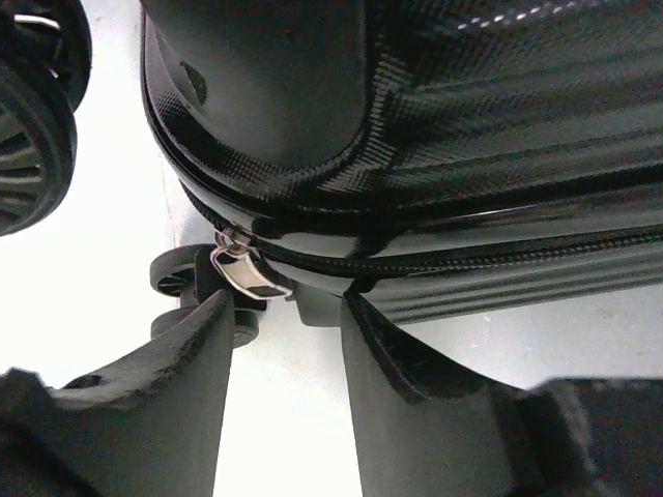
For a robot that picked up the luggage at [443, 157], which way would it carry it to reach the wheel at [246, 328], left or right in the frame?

left

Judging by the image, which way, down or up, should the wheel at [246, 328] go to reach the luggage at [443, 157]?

up

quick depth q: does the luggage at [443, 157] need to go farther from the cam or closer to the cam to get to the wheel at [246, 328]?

farther

